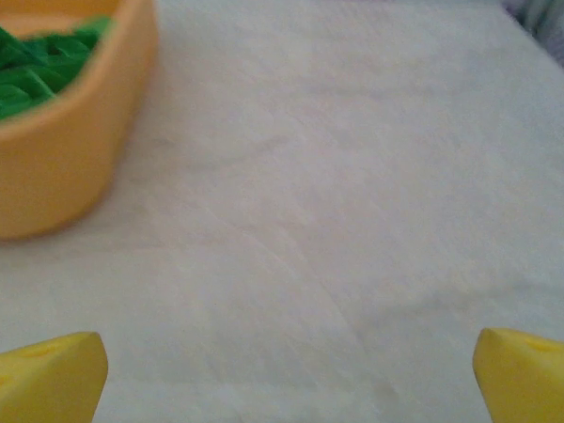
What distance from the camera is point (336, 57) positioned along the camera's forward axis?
0.996ft

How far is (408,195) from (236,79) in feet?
0.499

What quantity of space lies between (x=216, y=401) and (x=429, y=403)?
7.7cm

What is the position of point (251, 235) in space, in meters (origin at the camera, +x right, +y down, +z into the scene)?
(-0.015, 0.012, 0.179)

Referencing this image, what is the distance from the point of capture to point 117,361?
0.137m

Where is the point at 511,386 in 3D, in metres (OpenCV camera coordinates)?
(0.050, 0.038, 0.079)

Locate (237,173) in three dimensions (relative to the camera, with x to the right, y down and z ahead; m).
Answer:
(-0.025, -0.021, 0.207)

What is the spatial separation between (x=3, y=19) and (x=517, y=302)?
1.299ft

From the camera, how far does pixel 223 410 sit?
5.08 inches

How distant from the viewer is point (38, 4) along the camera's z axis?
0.288m

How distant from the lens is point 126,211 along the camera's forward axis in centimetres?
18.4

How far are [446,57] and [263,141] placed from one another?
20.0 centimetres

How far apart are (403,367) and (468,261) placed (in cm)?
6.6

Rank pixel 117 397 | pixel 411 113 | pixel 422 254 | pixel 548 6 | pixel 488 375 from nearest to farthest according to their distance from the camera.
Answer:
1. pixel 488 375
2. pixel 117 397
3. pixel 422 254
4. pixel 411 113
5. pixel 548 6

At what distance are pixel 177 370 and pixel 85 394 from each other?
55 millimetres

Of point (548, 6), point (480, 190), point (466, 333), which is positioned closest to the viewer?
point (466, 333)

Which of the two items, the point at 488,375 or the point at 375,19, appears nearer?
the point at 488,375

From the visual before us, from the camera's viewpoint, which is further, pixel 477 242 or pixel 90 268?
pixel 477 242

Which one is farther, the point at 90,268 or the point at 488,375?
the point at 90,268

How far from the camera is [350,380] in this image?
0.138 metres

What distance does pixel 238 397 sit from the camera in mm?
132

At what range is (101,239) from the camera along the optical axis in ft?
0.567

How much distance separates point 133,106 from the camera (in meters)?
0.222
